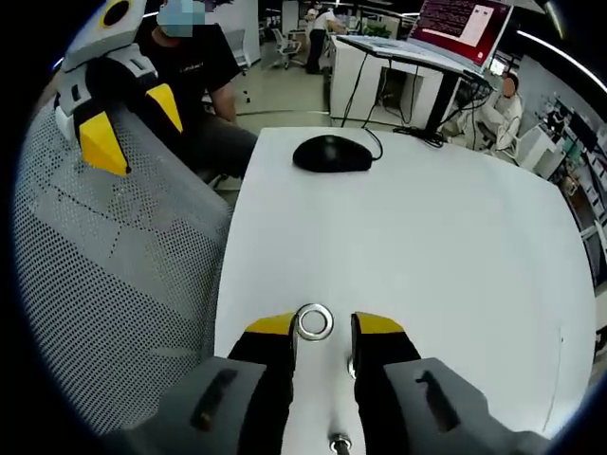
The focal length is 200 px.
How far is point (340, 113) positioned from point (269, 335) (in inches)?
82.32

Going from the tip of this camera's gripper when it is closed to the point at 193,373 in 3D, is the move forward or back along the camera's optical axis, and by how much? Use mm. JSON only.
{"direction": "back", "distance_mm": 83}

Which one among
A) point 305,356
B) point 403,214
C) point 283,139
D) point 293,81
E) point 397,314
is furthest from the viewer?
point 293,81

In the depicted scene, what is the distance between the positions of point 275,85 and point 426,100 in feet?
6.872

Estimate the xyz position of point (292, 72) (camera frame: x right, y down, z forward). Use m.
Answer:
(-0.447, -2.721, 2.792)

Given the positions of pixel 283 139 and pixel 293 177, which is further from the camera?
pixel 283 139

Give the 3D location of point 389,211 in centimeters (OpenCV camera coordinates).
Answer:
(8.9, -1.7, 24.0)

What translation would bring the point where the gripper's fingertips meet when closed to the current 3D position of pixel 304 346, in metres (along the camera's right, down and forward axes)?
(-0.023, 0.054, 0.030)

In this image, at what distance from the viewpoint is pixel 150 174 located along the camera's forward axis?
136mm

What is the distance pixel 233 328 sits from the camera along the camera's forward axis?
0.535ft

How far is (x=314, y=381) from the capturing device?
0.457 feet

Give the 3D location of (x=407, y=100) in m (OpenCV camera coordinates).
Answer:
(0.972, -1.354, 1.719)

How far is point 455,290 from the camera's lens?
0.184 meters

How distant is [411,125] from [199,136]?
2007 millimetres

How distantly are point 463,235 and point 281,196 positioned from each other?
0.829 feet

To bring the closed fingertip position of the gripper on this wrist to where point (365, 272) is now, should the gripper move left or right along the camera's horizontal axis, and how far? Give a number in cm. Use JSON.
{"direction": "right", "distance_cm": 3.8}

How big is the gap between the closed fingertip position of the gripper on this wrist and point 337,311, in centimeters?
5.6

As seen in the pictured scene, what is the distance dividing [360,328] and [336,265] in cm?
11.4

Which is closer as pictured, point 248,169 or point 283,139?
point 248,169

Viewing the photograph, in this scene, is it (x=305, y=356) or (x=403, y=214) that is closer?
(x=305, y=356)

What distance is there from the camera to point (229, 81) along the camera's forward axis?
0.580 m

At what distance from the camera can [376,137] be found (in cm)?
32.6

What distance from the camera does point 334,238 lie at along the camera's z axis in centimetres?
21.9

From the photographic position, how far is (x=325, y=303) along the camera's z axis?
0.593 feet

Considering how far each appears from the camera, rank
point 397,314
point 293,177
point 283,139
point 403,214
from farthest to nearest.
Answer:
point 283,139, point 293,177, point 403,214, point 397,314

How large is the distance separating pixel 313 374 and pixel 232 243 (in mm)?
161

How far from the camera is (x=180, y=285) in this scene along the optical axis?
0.165m
